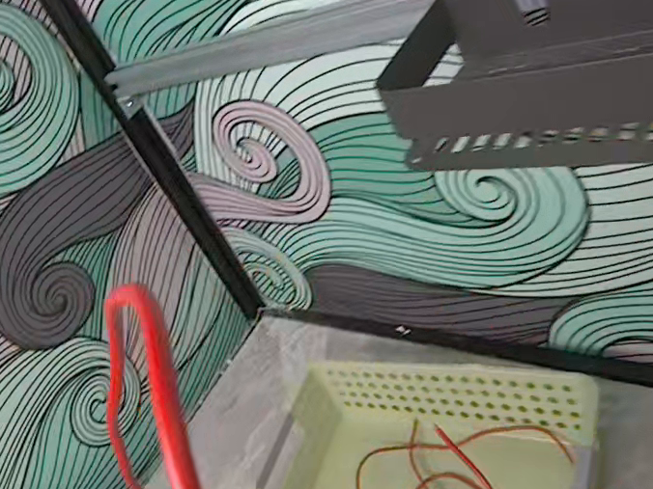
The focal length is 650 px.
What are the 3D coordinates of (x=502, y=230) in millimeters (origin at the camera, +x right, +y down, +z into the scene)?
(170, -14, 683)

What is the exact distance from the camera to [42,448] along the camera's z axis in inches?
30.61

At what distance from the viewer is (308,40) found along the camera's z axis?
58.0 cm

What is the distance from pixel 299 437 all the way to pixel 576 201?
0.349 m

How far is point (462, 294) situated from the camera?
773 millimetres

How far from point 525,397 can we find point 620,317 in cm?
13.0

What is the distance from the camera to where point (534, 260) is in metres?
0.687

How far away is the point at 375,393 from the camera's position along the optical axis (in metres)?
0.716

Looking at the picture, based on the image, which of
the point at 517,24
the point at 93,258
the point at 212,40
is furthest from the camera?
the point at 93,258

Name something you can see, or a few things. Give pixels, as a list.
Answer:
- red cable (165, 414)

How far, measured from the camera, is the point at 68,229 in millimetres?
793

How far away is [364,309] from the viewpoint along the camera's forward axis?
0.893m

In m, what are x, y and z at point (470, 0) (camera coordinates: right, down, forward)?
(0.100, -0.164, 0.480)

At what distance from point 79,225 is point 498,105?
0.597 metres

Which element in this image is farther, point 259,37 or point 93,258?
point 93,258

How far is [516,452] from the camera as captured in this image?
2.137 feet

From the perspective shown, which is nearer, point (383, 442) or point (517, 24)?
point (517, 24)

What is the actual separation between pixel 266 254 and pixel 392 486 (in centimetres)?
36.9
